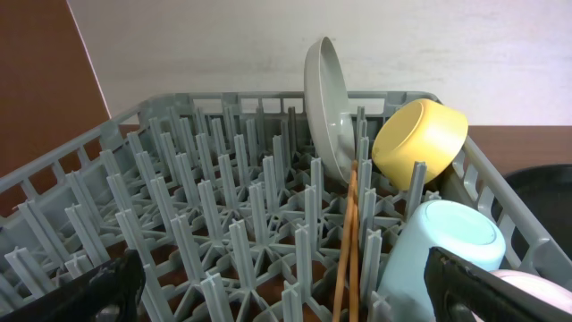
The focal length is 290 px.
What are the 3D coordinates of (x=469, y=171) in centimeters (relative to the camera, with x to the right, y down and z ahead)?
(18.9, 1.0, 29.8)

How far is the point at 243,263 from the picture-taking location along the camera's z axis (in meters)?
0.25

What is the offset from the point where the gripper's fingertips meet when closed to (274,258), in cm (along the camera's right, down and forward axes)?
(-1.1, 6.6, 20.4)

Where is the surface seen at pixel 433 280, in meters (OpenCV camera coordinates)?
(0.046, 0.037, 0.091)

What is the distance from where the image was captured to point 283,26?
0.55 m

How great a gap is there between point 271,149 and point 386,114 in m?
0.20

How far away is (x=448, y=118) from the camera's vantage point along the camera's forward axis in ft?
1.05

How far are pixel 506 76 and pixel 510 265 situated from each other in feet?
1.48

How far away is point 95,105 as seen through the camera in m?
0.66

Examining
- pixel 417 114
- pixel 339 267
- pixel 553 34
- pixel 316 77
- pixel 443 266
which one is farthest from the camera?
pixel 553 34

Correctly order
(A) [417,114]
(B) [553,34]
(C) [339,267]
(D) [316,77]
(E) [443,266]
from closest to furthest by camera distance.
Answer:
(E) [443,266], (C) [339,267], (D) [316,77], (A) [417,114], (B) [553,34]

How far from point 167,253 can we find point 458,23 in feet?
1.89

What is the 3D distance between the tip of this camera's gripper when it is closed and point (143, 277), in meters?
0.05

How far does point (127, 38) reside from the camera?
0.61 m

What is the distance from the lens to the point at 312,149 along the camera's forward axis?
0.49m

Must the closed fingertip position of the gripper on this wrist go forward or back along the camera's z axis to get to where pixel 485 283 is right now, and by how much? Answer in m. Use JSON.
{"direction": "back", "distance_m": 0.027}

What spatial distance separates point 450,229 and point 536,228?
0.06m

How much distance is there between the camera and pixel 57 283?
10.68 inches

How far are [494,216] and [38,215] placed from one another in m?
0.47

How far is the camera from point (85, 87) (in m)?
0.64

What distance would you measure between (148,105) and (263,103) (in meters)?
0.21

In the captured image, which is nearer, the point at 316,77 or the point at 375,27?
the point at 316,77

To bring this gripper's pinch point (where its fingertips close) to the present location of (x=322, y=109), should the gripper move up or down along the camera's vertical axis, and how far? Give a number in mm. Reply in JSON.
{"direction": "up", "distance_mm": 85}

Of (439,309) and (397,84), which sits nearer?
(439,309)

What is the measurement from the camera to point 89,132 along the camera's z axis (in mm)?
404

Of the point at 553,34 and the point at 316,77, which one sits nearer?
the point at 316,77

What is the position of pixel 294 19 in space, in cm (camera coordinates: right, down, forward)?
(1.4, -26.4, 53.6)
